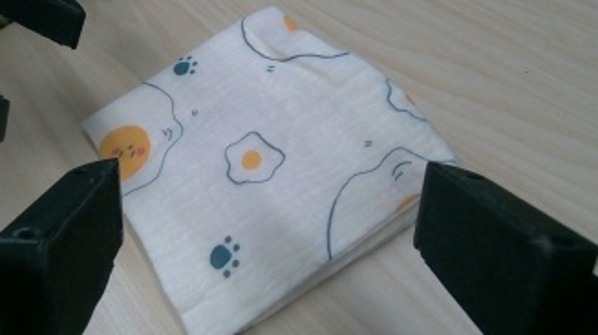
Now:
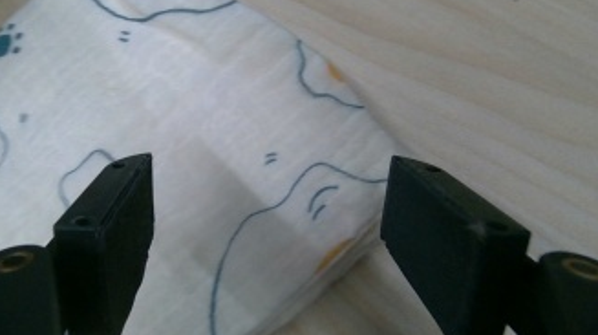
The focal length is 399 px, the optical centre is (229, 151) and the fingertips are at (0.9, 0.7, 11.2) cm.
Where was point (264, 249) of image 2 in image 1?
[363, 195]
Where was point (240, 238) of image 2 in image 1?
[348, 187]
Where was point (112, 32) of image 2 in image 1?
[262, 65]
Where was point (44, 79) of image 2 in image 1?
[212, 90]
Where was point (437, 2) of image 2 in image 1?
[473, 70]
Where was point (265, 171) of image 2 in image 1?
[364, 150]
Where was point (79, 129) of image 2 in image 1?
[239, 119]
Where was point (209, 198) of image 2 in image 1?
[327, 164]
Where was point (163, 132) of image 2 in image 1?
[297, 125]
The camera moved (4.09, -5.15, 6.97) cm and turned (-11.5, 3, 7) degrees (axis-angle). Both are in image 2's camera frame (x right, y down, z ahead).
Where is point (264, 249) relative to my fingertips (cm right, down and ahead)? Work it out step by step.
In image 1: (363, 195)
Lens distortion: small
With the camera's turn undone = (363, 195) rotated by (11.5, -3, -7) degrees = (340, 100)
Parallax in y = 100 - 249 = -149 px
Pixels from centre = 100 - 151 = -51 px
Depth = (focal length · move down - pixels from centre · move ahead) / parallax = (399 · (-5.15) - (-51) · 6.97) / (-149) = (-2054.85 - (-355.47)) / (-149) = -1699.38 / (-149) = 11.4 cm
Right of the camera = (x - centre x) · depth / focal length = (264 - 229) · 11.4 / 399 = 1.0 cm
Down from the camera = (y - centre y) · depth / focal length = (249 - 151) · 11.4 / 399 = 2.8 cm
Offset = (right, down, depth) - fingertips = (1.0, 2.8, 11.4) - (0.9, 0.7, 11.2) = (0.1, 2.1, 0.2) cm
Between the fingers? no
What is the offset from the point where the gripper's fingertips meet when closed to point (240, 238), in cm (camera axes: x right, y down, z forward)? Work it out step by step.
In image 1: (348, 187)
Lens distortion: small
With the camera's turn undone = (348, 187) rotated by (11.5, -3, -7) degrees = (325, 93)
Parallax in y = 93 - 238 = -145 px
Pixels from centre = 93 - 151 = -58 px
Depth = (focal length · move down - pixels from centre · move ahead) / parallax = (399 · (-5.15) - (-58) · 6.97) / (-145) = (-2054.85 - (-404.26)) / (-145) = -1650.59 / (-145) = 11.4 cm
Right of the camera = (x - centre x) · depth / focal length = (240 - 229) · 11.4 / 399 = 0.3 cm
Down from the camera = (y - centre y) · depth / focal length = (238 - 151) · 11.4 / 399 = 2.5 cm
Offset = (right, down, depth) - fingertips = (0.3, 2.5, 11.4) - (0.9, 0.7, 11.2) = (-0.6, 1.8, 0.2) cm
Between the fingers? no
